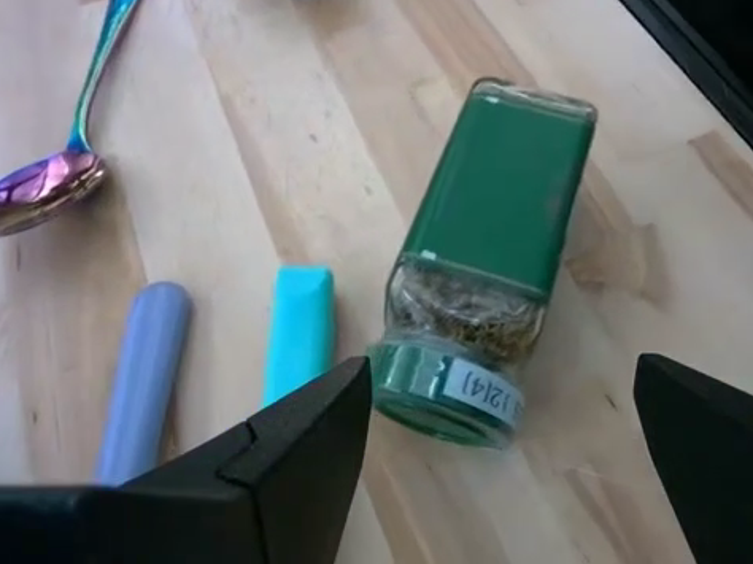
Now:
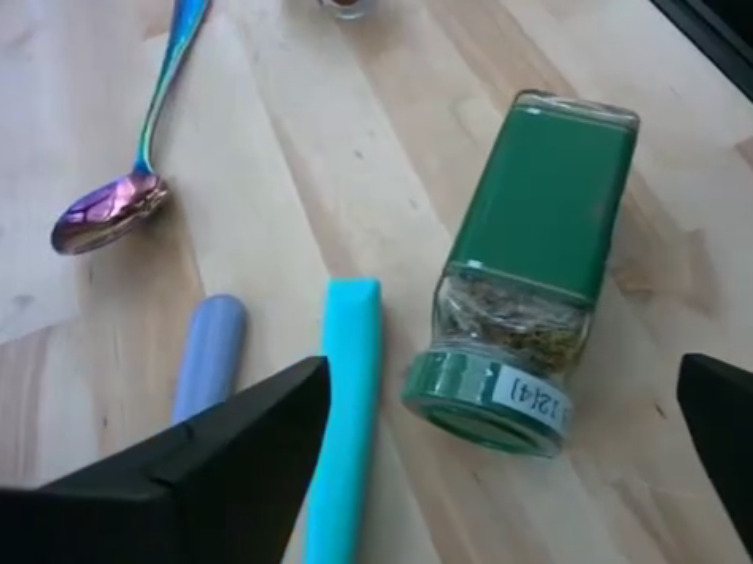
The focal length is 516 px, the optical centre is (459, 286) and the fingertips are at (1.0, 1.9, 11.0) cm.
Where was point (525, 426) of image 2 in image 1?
[477, 420]
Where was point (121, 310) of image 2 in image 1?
[53, 296]
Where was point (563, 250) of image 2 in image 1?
[518, 242]
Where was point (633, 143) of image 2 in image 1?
[590, 136]
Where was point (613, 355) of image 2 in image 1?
[566, 345]
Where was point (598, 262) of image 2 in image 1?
[553, 256]
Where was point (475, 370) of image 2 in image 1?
[428, 363]
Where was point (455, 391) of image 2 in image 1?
[407, 385]
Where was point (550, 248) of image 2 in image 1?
[505, 240]
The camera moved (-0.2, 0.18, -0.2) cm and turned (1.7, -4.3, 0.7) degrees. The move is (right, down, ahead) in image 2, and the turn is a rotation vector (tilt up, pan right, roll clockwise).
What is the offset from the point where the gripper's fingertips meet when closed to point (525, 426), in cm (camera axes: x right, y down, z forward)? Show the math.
Match in image 1: (477, 420)
Lens distortion: small, but the parallax is too slight for a reliable depth
Depth: about 12.2 cm
Right of the camera = (x - centre x) * depth / focal length = (525 - 459) * 12.2 / 516 = 1.6 cm
Down from the camera = (y - centre y) * depth / focal length = (426 - 286) * 12.2 / 516 = 3.3 cm
From the fingertips = (right, down, depth) - fingertips = (1.6, 3.3, 12.2) - (1.0, 1.9, 11.0) = (0.6, 1.4, 1.2) cm
If I closed now, would that point be between the fingertips? maybe
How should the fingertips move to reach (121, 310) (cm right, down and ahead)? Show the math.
Match in image 1: (53, 296)
Lens distortion: small
Corrected for the turn = (53, 296) rotated by (-1.7, 4.3, -0.7) degrees = (112, 315)
Parallax in x = 112 - 121 = -9 px, too small to triangulate
Depth: about 18.5 cm
Right of the camera = (x - centre x) * depth / focal length = (121 - 459) * 18.5 / 516 = -12.1 cm
Down from the camera = (y - centre y) * depth / focal length = (310 - 286) * 18.5 / 516 = 0.9 cm
From the fingertips = (right, down, depth) - fingertips = (-12.1, 0.9, 18.5) - (1.0, 1.9, 11.0) = (-13.1, -1.0, 7.5) cm
If I closed now, would that point be between the fingertips? no
